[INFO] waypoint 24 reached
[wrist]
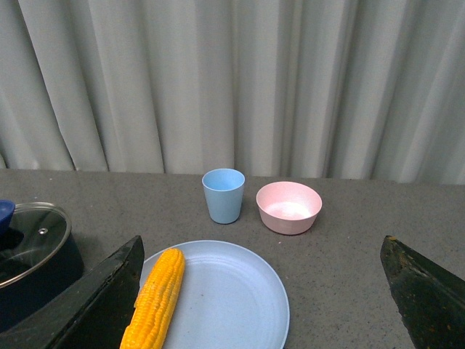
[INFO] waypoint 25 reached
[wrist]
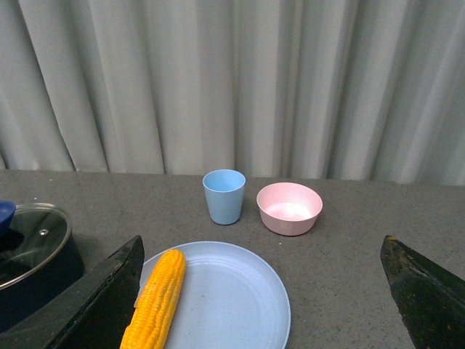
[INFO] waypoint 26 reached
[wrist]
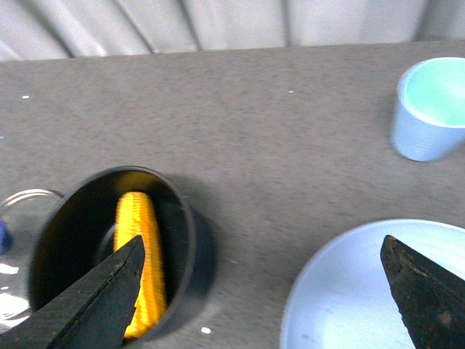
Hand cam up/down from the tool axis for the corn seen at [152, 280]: down
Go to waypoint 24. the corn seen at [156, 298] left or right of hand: left
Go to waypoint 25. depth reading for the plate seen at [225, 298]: 397 mm
